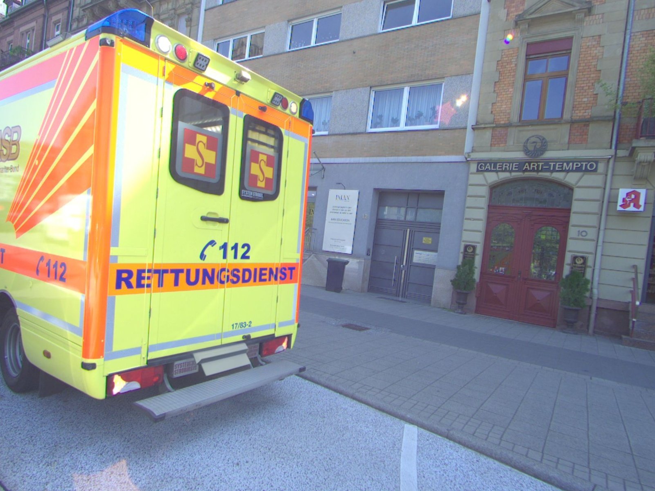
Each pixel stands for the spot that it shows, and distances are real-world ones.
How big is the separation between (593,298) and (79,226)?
11.6 m

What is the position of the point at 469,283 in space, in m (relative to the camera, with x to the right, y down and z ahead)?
(4.14, 1.08, 11.77)

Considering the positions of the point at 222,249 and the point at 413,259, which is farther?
the point at 413,259

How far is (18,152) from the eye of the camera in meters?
3.36

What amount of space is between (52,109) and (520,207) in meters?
11.7

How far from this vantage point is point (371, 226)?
14.4 metres

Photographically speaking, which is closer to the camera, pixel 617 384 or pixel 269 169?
pixel 269 169

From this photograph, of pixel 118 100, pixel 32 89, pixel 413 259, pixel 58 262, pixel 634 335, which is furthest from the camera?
pixel 413 259

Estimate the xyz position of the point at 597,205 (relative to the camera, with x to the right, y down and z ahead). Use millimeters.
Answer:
(6962, -997, 10517)

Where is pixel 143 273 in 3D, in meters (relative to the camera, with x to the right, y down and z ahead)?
(-1.21, 0.18, 2.64)

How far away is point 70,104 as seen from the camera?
8.63ft

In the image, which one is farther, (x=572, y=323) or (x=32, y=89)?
(x=572, y=323)

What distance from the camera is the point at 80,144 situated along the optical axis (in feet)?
8.45

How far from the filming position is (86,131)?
253cm

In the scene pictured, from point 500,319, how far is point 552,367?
5.38 meters

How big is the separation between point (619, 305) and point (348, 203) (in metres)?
8.42

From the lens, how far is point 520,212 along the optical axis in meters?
11.8

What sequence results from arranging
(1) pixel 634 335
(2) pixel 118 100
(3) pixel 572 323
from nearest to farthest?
(2) pixel 118 100 → (1) pixel 634 335 → (3) pixel 572 323

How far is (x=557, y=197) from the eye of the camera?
11316 millimetres

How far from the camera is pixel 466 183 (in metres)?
12.5

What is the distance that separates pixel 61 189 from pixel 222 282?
4.19ft

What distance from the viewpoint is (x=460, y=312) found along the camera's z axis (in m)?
11.7

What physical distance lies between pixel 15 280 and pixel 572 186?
12063mm
